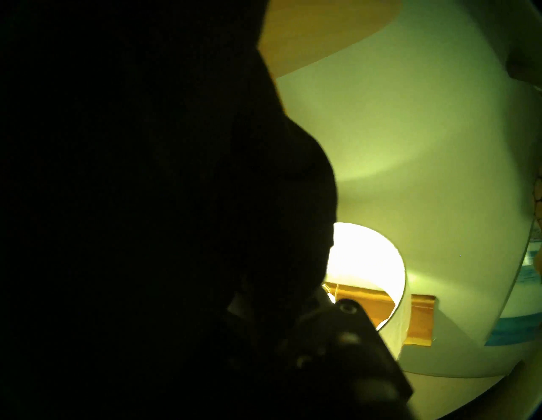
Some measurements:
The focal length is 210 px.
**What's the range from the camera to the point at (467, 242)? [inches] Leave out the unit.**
23.5

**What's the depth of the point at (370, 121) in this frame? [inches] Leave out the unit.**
23.2

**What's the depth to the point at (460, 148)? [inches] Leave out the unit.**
19.3

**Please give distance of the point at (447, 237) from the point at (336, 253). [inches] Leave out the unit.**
15.6

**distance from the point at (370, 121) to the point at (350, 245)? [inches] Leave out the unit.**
15.8

